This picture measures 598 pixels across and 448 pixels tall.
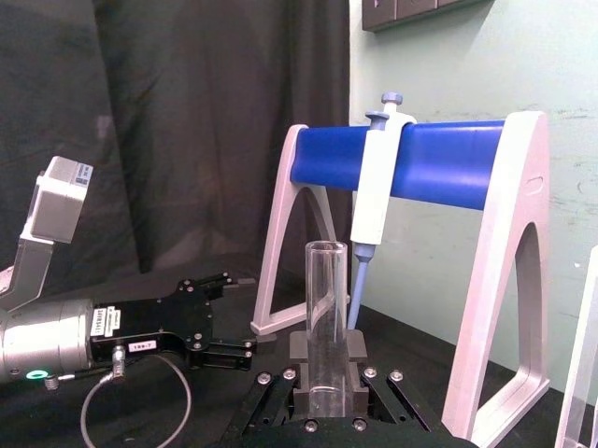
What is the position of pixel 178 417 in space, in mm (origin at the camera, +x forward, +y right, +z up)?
(361, -118, -191)

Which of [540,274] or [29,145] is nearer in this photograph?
[540,274]

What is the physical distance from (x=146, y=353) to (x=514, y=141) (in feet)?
1.08

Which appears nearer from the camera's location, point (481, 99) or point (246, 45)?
point (481, 99)

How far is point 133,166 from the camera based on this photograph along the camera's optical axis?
68.6 centimetres

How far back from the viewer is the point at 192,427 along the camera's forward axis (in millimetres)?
349

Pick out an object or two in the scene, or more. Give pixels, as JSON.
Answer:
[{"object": "tube", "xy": [326, 309]}]

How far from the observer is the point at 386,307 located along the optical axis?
946 mm

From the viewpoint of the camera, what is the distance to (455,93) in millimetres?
685

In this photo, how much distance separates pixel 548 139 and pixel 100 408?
1.544ft

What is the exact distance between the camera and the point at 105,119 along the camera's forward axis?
0.64 m

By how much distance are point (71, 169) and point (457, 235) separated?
27.56 inches

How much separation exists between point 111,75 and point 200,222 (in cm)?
32.4

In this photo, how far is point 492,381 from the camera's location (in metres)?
0.41

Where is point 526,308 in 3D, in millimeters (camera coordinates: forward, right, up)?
(338, 211, -78)

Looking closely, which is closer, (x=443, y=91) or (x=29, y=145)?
(x=29, y=145)

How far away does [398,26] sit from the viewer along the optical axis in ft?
2.44

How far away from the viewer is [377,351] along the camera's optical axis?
18.70 inches
